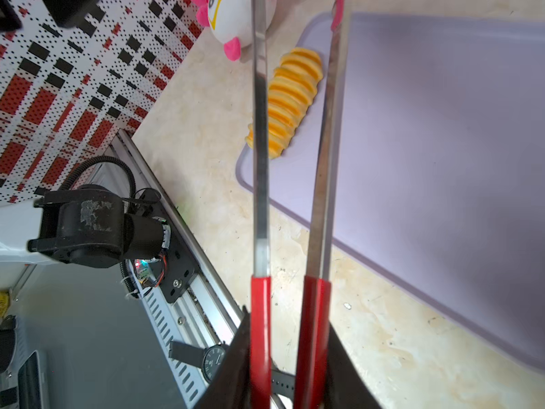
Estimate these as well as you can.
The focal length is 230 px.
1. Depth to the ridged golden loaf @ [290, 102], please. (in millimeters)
approx. 286 mm
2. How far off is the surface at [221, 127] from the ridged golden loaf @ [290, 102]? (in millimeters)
approx. 153 mm
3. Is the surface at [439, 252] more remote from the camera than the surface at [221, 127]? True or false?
false
